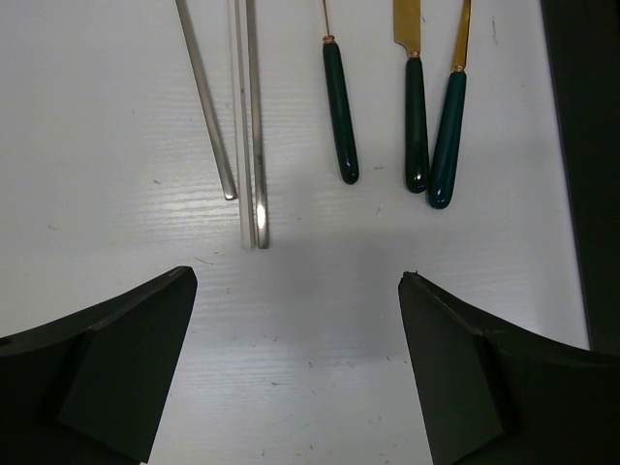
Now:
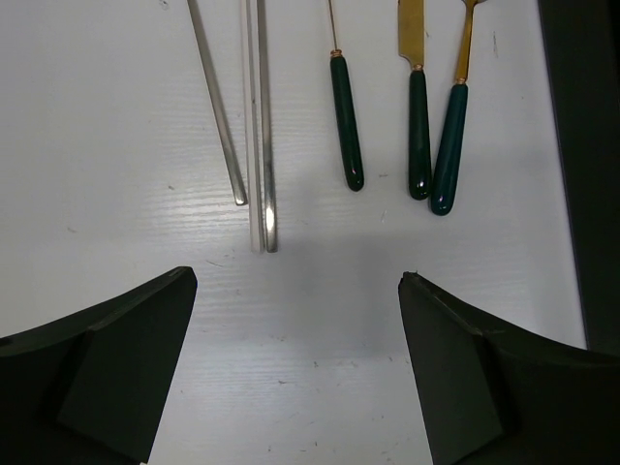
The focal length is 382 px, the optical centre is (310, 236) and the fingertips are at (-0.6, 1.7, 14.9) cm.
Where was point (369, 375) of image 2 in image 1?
[366, 375]
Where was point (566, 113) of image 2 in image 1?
[568, 102]
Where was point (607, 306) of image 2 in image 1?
[611, 303]
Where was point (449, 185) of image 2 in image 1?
[447, 177]
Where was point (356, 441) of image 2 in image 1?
[352, 443]
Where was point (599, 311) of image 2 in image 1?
[602, 308]
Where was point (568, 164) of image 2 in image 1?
[570, 155]
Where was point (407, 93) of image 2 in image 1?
[403, 81]
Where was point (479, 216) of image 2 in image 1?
[478, 209]
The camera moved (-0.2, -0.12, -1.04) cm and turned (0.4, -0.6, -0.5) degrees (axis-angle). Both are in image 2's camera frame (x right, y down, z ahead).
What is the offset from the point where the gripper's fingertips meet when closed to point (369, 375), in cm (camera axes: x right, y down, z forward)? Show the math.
Match in image 1: (366, 375)
Lens distortion: small
With the camera's turn undone = (366, 375) rotated by (-0.4, 0.6, 0.5) degrees = (369, 379)
Parallax in y = 379 - 375 = 4 px, too small to triangulate
Estimated depth ≈ 26.0 cm
Right of the camera = (x - centre x) * depth / focal length = (369 - 310) * 26.0 / 382 = 4.0 cm
Down from the camera = (y - centre y) * depth / focal length = (375 - 236) * 26.0 / 382 = 9.5 cm
Offset = (right, down, depth) - fingertips = (4.0, 9.5, 26.0) - (-0.6, 1.7, 14.9) = (4.6, 7.8, 11.1) cm
Between the fingers? no
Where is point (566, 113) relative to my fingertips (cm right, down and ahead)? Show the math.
Match in image 1: (568, 102)
Lens distortion: small
With the camera's turn undone = (568, 102) rotated by (-0.4, 0.6, 0.5) degrees = (574, 106)
Parallax in x = 574 - 566 = 8 px, too small to triangulate
Estimated depth ≈ 24.1 cm
Right of the camera ≈ 16.4 cm
Down from the camera ≈ -7.8 cm
Offset = (right, down, depth) - fingertips = (16.4, -7.8, 24.1) - (-0.6, 1.7, 14.9) = (17.0, -9.5, 9.2) cm
Between the fingers? no
